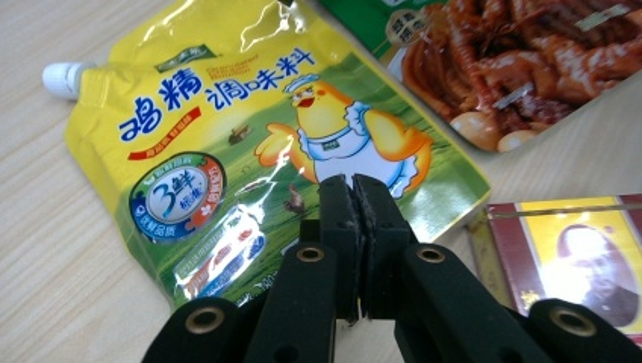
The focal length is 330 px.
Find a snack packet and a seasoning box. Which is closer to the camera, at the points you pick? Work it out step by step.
Snack packet: pixel (235, 108), depth: about 15.3 cm
Seasoning box: pixel (556, 247), depth: about 11.3 cm
Depths: 11.3 < 15.3
Closer: seasoning box
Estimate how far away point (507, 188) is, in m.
0.15
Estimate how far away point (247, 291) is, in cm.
11.6
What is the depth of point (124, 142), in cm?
15.5
